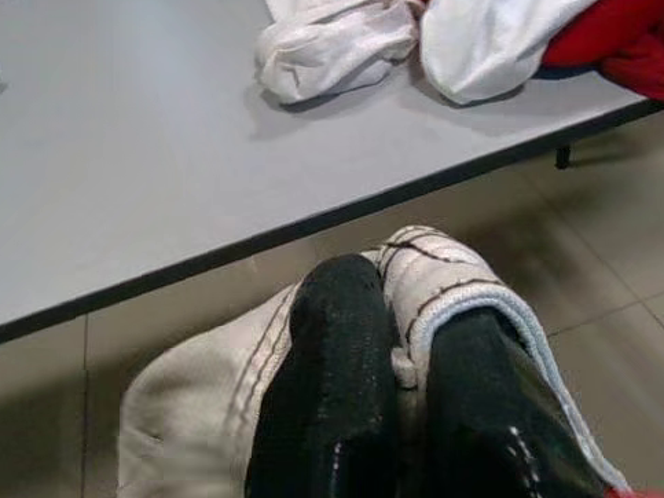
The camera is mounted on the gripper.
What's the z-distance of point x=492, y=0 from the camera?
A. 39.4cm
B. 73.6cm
A
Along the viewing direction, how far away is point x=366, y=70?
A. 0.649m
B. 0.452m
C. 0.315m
B
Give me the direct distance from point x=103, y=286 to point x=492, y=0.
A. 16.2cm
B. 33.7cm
B
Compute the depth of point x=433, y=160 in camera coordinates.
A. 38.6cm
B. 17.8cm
A
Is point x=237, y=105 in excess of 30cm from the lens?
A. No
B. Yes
B
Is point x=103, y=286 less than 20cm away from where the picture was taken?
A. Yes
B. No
B
